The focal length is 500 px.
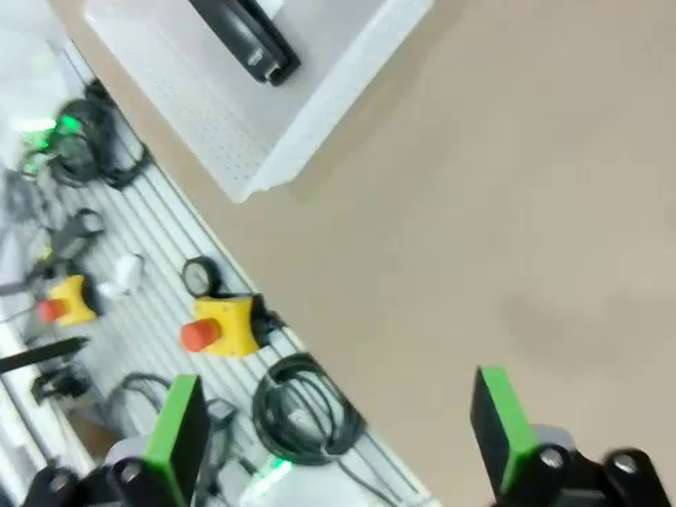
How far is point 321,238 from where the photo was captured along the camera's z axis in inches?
16.83

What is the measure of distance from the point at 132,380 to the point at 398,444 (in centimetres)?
56.6

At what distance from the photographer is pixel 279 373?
628 millimetres

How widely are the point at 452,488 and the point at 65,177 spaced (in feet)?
2.47

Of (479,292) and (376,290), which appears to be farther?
(376,290)

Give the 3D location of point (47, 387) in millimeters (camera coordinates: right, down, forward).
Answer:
(-560, 263, 839)

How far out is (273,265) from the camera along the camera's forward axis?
458mm

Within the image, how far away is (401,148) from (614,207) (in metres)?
0.17

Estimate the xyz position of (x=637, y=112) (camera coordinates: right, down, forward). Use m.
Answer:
(0.204, -0.094, 0.290)

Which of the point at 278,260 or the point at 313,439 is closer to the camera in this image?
the point at 278,260

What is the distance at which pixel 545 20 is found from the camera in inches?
12.09

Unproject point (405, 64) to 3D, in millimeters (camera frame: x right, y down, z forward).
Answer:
(52, -144, 364)

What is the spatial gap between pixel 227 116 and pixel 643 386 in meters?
0.42

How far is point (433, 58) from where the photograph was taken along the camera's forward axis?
352 millimetres

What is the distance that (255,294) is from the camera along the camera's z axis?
2.112 feet

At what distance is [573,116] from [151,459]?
0.33 metres

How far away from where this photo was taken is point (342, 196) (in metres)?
0.41

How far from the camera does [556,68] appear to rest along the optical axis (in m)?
0.31

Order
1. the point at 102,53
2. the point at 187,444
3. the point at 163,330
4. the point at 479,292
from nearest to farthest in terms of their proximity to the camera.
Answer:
1. the point at 187,444
2. the point at 479,292
3. the point at 102,53
4. the point at 163,330

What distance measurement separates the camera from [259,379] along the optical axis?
2.233ft

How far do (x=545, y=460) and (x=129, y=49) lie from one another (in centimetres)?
47.4

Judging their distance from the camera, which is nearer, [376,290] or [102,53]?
[376,290]

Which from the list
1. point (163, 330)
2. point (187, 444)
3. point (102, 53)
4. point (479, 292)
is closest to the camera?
point (187, 444)
